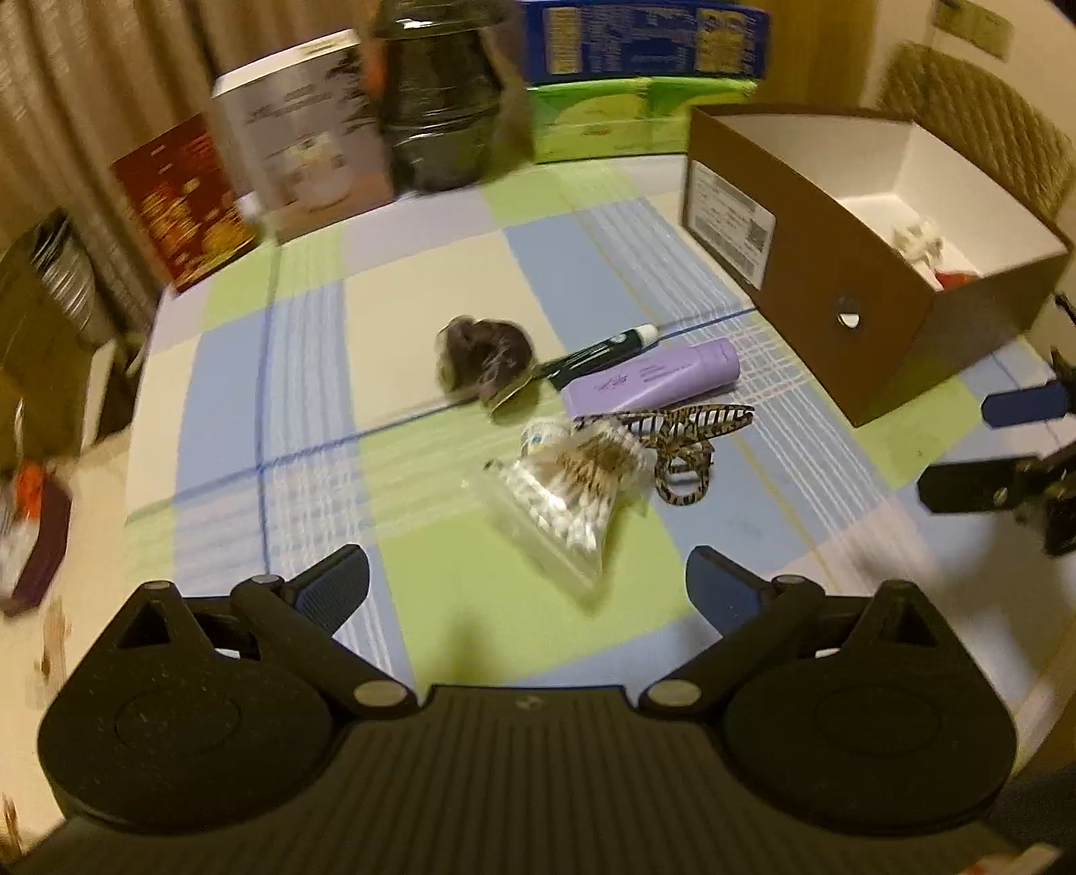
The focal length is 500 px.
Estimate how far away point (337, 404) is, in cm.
32.3
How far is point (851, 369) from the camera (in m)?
0.268
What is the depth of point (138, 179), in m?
0.306
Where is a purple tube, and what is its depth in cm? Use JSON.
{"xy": [659, 377], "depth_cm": 29.3}
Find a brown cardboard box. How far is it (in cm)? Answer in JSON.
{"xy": [797, 198], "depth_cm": 25.8}
